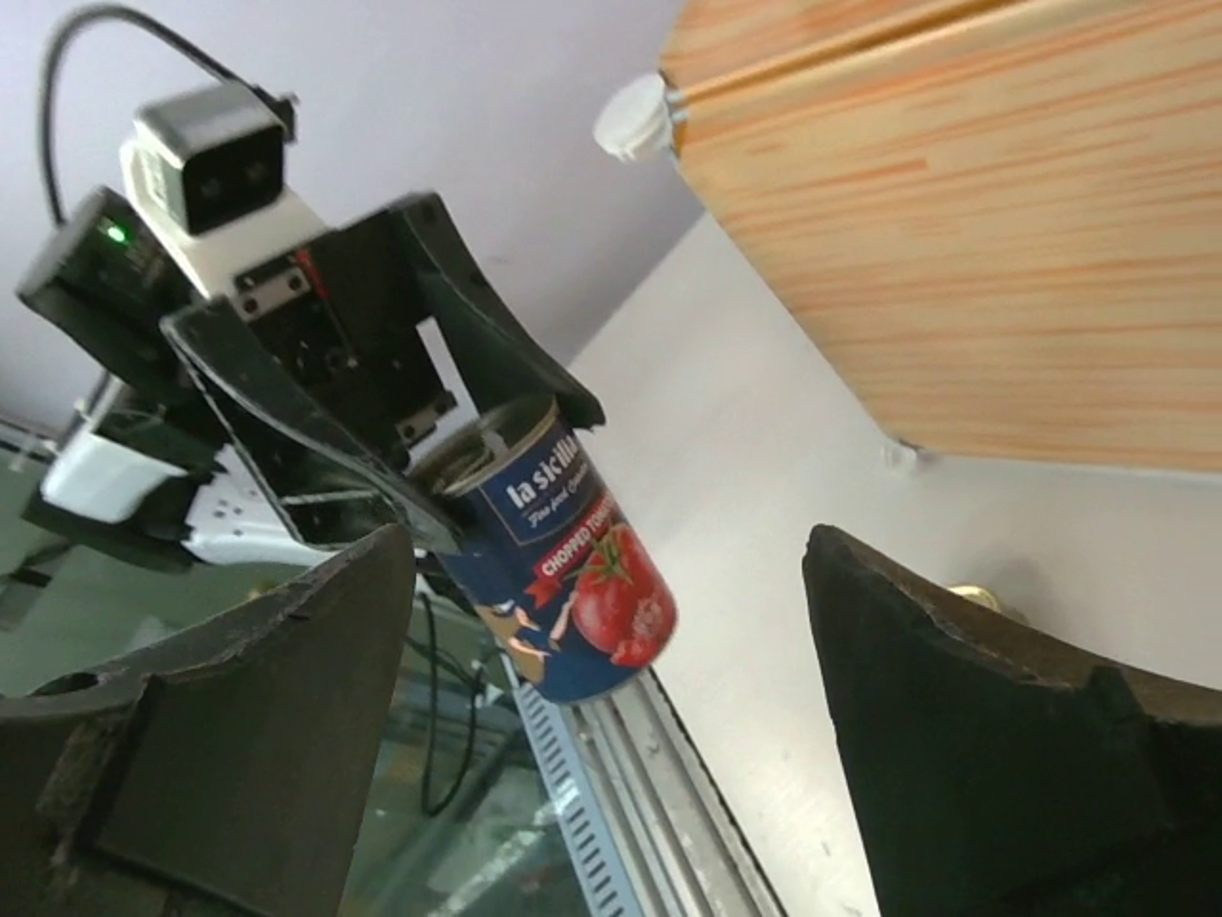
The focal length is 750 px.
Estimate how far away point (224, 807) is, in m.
0.08
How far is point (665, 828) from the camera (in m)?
0.51
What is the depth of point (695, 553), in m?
0.60
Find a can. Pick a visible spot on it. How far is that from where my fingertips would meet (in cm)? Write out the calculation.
Where the fingertips would meet: at (607, 542), depth: about 14.9 cm
Can: at (554, 568), depth: about 27.4 cm
Forward = object depth - fingertip depth = 27.4 - 14.9 = 12.5 cm
Right of the fingertips: about -2.1 cm
Down from the fingertips: about 2.4 cm
Straight-line distance = sqrt(forward^2 + right^2 + down^2) = sqrt(12.5^2 + (-2.1)^2 + 2.4^2) = 12.9 cm
